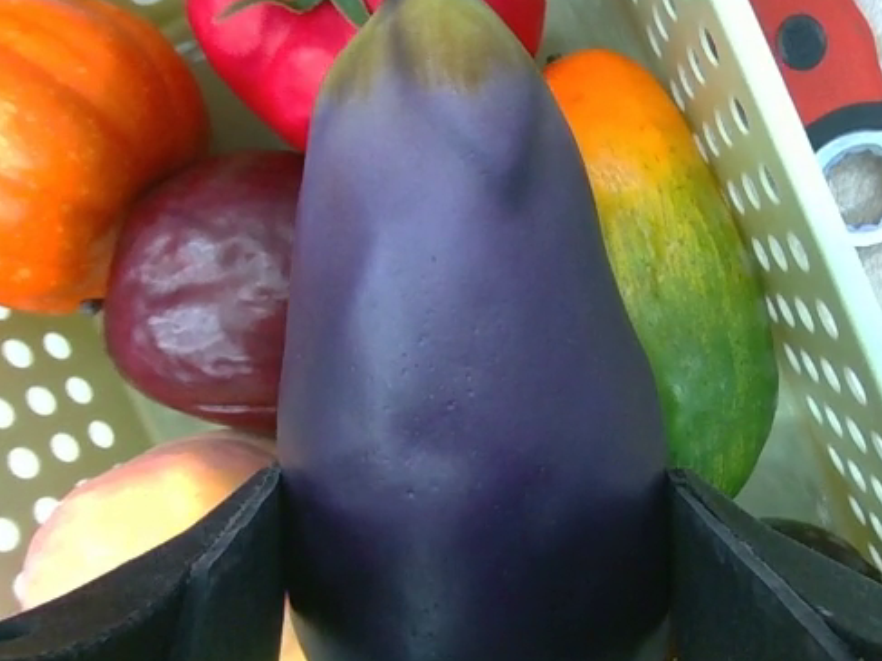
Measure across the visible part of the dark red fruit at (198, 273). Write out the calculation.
Actual span ≈ 6.0 cm
Opposite edges: (184, 412), (211, 158)
Apparent span = sqrt((211 - 184)^2 + (412 - 158)^2) = 255 px
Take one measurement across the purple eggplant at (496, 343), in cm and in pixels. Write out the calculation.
Actual span ≈ 5.5 cm
Opposite edges: (284, 352), (635, 338)
Apparent span = sqrt((635 - 284)^2 + (352 - 338)^2) = 351 px
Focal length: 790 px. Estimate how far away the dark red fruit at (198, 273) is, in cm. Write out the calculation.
Distance = focal length * actual span / apparent span = 790 * 6.0 / 255 = 18.6 cm
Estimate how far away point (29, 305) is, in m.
0.19
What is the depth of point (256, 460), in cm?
18.9
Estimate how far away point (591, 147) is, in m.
0.17
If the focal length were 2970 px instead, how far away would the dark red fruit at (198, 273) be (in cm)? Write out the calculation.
Distance = focal length * actual span / apparent span = 2970 * 6.0 / 255 = 69.9 cm
